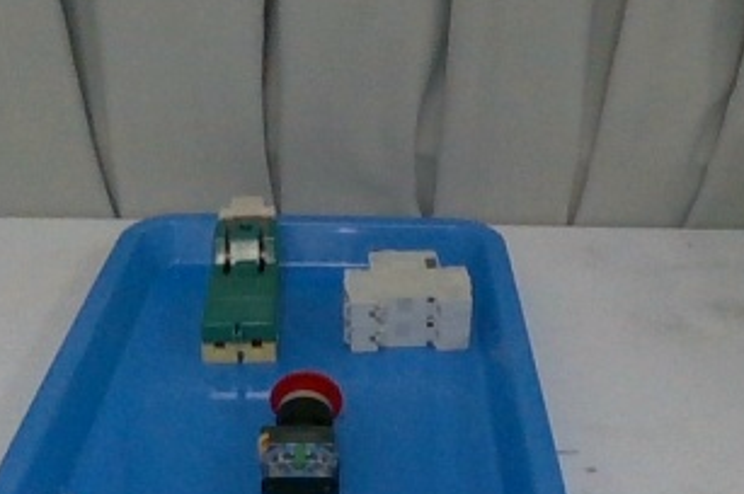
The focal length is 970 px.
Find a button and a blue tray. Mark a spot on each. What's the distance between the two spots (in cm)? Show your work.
Button: at (301, 449), depth: about 46.1 cm
Blue tray: at (112, 444), depth: about 52.2 cm
Gap in the image plane: about 10.7 cm
Depth gap = 52.2 - 46.1 = 6.1 cm
Total distance = sqrt(gap in the image plane^2 + depth gap^2) = sqrt(10.7^2 + 6.1^2) = 12.3 cm
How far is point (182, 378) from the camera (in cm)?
57.8
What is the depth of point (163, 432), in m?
0.531
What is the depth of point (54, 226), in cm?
76.5
